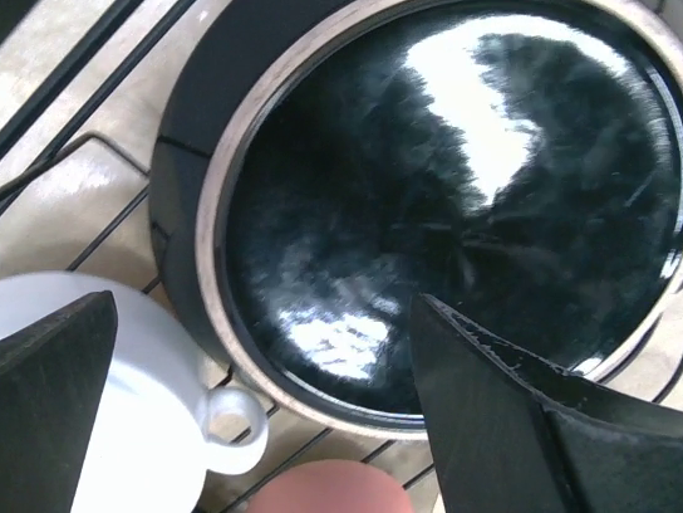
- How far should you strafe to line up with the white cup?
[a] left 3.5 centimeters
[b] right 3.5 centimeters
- a
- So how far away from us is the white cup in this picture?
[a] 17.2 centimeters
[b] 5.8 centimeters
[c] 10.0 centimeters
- a
